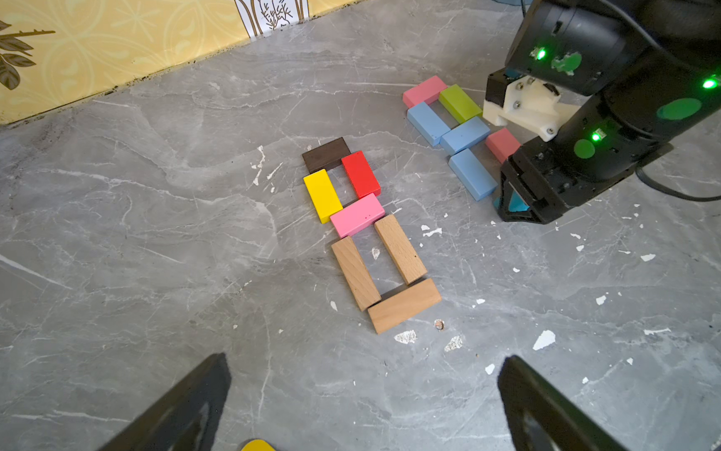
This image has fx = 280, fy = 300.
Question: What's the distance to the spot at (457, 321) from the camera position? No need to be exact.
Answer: About 0.29 meters

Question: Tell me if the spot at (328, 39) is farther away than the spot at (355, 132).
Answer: Yes

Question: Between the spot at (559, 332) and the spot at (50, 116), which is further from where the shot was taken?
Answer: The spot at (50, 116)

